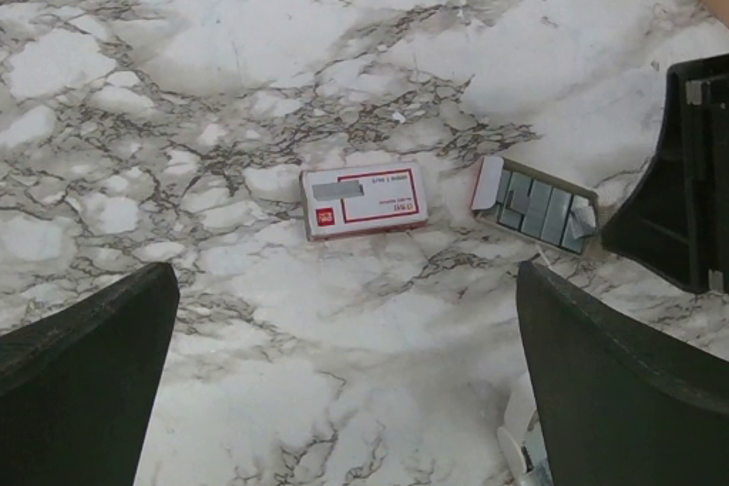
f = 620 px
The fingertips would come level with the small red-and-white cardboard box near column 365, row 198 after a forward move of 141 millimeters.
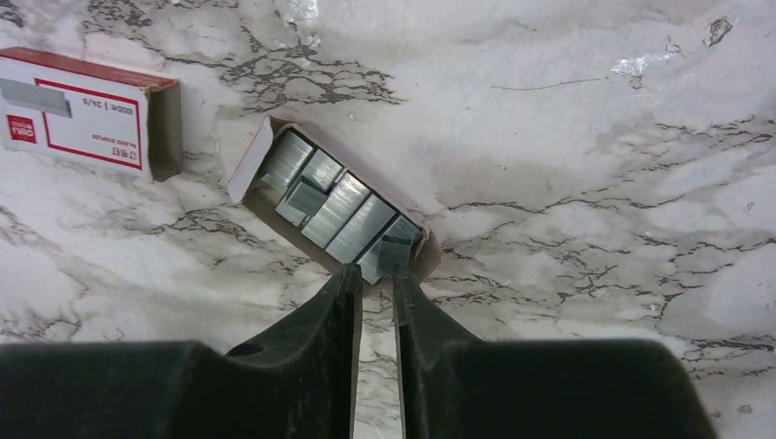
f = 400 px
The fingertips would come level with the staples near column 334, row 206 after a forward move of 26 millimeters.
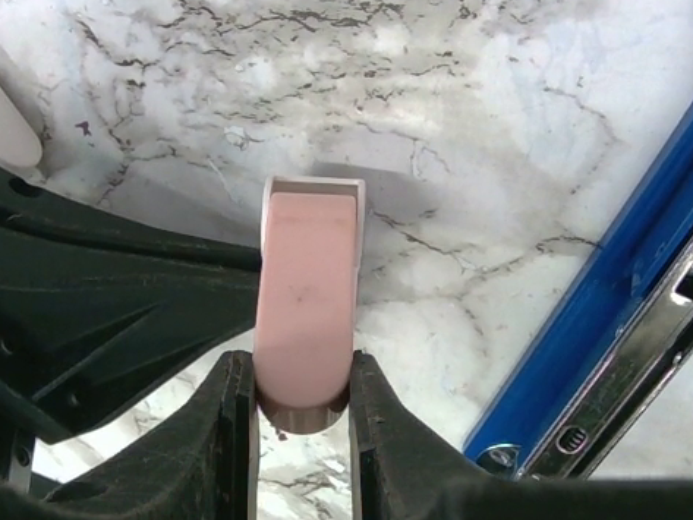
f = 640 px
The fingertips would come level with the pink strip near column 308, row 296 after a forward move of 9 millimeters.
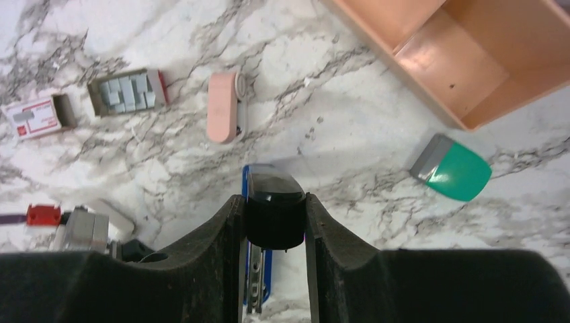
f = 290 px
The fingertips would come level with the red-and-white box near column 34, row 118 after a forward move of 161 millimeters.
